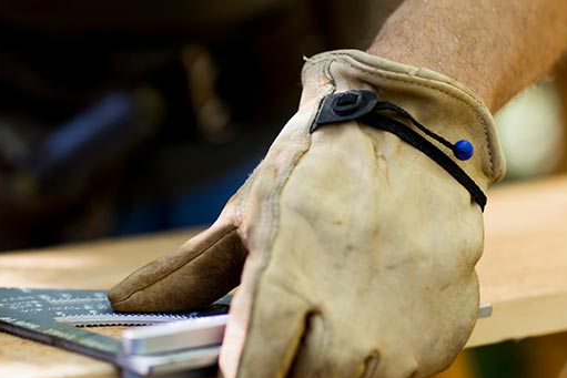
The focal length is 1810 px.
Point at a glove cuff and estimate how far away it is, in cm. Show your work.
Pixel: (417, 101)
Endpoints: (317, 54), (502, 152)
Apparent span = √((502 − 317)² + (152 − 54)²) = 209 px
True span ≈ 10.5 cm
Distance from the camera = focal length × true span ÷ apparent span = 1810 × 10.5 ÷ 209 = 90.9 cm
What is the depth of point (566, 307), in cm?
104.1
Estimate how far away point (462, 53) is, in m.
0.98
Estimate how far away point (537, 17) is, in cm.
105.2
